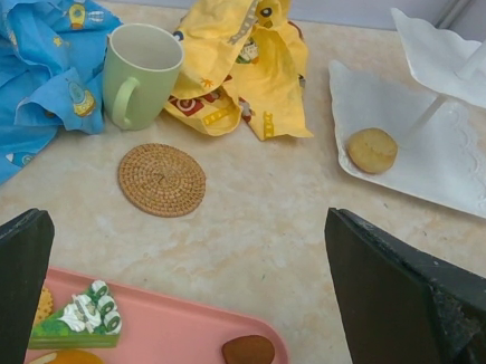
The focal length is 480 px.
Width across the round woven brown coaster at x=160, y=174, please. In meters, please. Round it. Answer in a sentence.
To fit around the round woven brown coaster at x=160, y=174, the fingers should spread 0.10 m.
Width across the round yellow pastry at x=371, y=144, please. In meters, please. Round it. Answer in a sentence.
To fit around the round yellow pastry at x=371, y=144, the fingers should spread 0.06 m.
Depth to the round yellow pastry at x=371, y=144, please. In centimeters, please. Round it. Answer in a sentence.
The distance from the camera to the round yellow pastry at x=371, y=144 is 62 cm.
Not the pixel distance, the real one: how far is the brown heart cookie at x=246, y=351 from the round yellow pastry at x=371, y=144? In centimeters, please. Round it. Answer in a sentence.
A straight line from the brown heart cookie at x=246, y=351 to the round yellow pastry at x=371, y=144 would be 33 cm long.
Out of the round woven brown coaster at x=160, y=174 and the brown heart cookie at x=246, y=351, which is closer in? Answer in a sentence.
Comparing the round woven brown coaster at x=160, y=174 with the brown heart cookie at x=246, y=351, the nearer to the camera is the brown heart cookie.
